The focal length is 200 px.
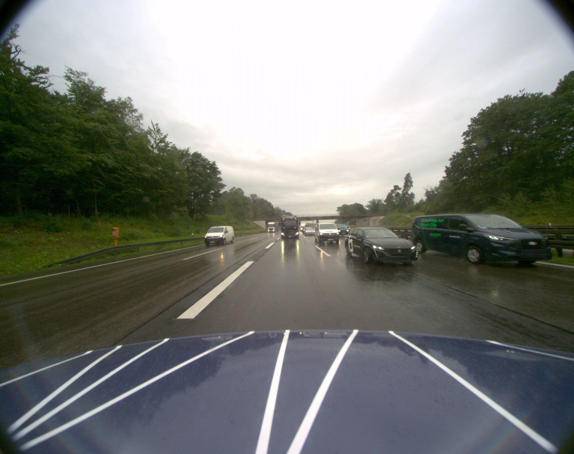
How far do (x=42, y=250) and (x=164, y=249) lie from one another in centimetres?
731

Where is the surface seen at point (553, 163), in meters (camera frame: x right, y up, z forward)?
(45.19, 11.10, 34.35)

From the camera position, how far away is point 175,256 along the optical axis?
13258 mm

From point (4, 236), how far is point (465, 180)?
77338mm

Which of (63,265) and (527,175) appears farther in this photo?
(527,175)

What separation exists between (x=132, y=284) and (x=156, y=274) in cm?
129

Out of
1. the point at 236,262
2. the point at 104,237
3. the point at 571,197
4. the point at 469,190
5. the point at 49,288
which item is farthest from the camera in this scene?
the point at 469,190

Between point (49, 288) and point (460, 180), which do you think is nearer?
point (49, 288)

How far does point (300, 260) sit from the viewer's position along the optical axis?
9872 mm

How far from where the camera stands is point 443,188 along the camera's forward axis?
63258 mm

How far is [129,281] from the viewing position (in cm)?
691

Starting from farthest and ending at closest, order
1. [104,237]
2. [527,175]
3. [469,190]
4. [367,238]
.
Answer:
[469,190] → [527,175] → [104,237] → [367,238]

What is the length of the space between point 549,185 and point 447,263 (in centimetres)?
5063

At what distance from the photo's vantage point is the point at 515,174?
41760mm

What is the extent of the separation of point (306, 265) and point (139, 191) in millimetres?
23173

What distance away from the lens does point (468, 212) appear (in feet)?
145

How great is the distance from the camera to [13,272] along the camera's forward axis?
8.65 m

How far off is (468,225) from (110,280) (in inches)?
588

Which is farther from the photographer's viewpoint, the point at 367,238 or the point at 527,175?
the point at 527,175

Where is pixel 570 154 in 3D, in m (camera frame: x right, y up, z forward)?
(45.27, 11.90, 32.30)

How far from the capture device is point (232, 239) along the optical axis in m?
22.8

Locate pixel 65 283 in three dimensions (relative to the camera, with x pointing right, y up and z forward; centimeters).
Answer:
(-781, -190, 706)

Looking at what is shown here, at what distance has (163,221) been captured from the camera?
29482 mm
